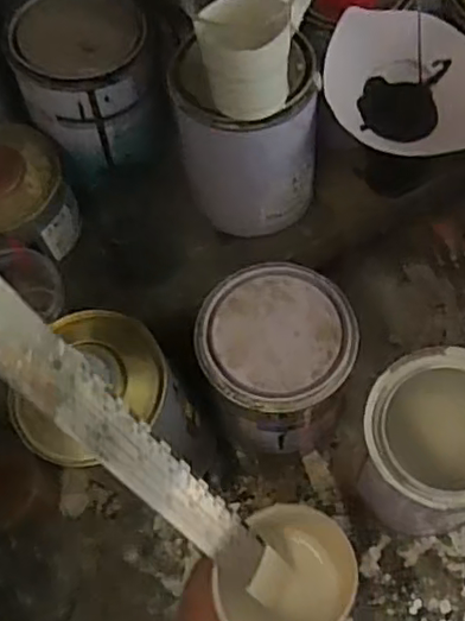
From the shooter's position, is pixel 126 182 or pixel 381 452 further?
pixel 126 182

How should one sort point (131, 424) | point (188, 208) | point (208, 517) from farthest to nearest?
point (188, 208)
point (208, 517)
point (131, 424)

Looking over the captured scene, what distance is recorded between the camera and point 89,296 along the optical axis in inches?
23.33

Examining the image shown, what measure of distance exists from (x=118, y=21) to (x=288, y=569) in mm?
410

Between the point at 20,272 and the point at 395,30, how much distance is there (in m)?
0.329

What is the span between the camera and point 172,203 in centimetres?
59.5

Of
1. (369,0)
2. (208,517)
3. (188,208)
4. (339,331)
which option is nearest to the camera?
(208,517)

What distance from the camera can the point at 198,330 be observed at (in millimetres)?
489

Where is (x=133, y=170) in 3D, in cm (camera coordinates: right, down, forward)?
(-7.8, -11.0, 58.7)

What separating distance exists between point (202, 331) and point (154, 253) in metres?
0.133

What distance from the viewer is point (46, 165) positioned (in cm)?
56.0

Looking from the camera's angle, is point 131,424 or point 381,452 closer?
point 131,424

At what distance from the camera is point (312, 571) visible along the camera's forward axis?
48.4 centimetres

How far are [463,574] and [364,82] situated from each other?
1.258 feet

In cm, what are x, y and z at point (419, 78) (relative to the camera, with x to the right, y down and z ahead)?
(14.6, -18.0, 56.8)

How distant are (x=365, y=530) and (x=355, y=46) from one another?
36.4 cm

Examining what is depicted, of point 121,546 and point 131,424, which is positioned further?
point 121,546

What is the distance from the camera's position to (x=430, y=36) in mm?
549

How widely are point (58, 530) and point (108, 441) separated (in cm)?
22.3

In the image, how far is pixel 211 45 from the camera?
1.534ft

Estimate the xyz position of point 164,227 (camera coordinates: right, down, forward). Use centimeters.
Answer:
(-5.5, -6.7, 59.7)

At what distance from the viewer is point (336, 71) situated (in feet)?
1.757

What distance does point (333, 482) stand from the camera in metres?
0.558
